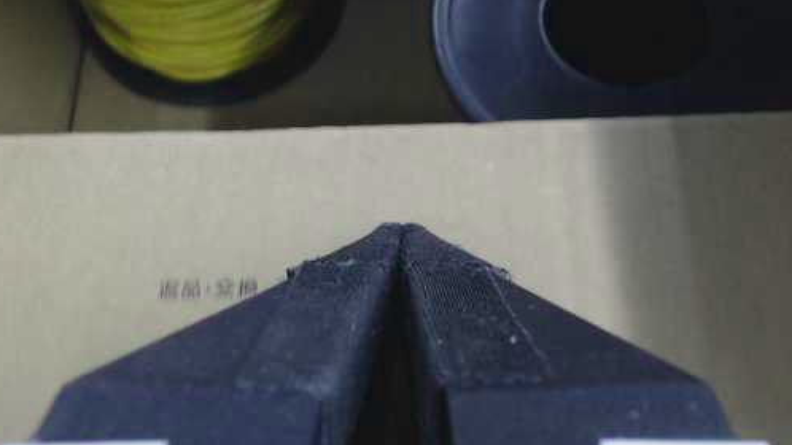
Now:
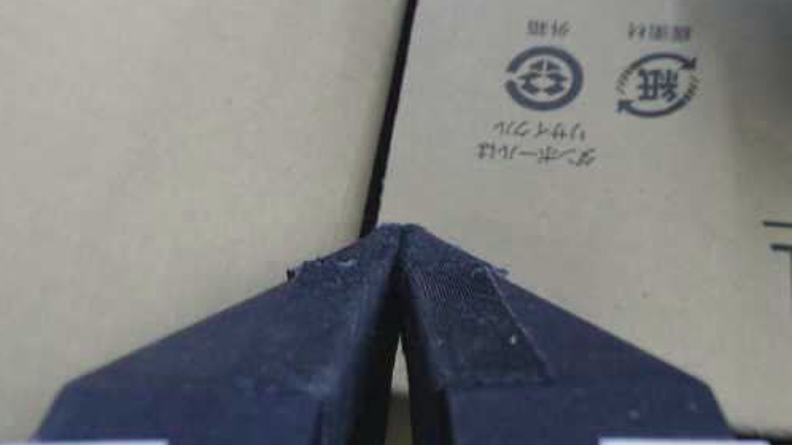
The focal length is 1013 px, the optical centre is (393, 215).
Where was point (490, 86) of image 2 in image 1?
out of view
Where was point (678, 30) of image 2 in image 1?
out of view
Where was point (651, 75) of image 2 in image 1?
out of view
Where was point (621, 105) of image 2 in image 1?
out of view
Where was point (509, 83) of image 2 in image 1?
out of view
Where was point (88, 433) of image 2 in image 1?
on the gripper
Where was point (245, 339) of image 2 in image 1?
on the gripper
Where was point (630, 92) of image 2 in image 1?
out of view
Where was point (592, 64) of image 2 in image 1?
out of view
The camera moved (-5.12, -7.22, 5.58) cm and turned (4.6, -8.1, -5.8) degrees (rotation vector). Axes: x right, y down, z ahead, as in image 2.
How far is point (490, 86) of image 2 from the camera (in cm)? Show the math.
Match in image 1: out of view, so can't triangulate
Depth ~ 20.3 cm
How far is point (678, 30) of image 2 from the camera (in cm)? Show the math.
Match in image 1: out of view, so can't triangulate
Depth ~ 20.6 cm
